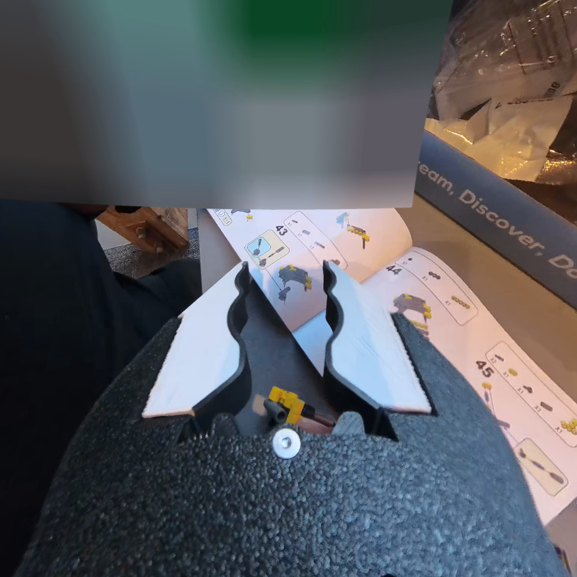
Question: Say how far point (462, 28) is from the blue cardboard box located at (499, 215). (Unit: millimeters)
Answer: They're about 121 millimeters apart.

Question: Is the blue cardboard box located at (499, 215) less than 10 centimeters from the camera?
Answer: no

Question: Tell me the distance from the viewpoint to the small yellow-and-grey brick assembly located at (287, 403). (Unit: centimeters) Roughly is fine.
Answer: 17 centimeters from the camera.

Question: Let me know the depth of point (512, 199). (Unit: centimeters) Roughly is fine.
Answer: 16 centimeters or so.

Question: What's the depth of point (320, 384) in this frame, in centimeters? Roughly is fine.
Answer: Close to 18 centimeters.

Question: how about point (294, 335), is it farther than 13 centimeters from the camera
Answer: yes

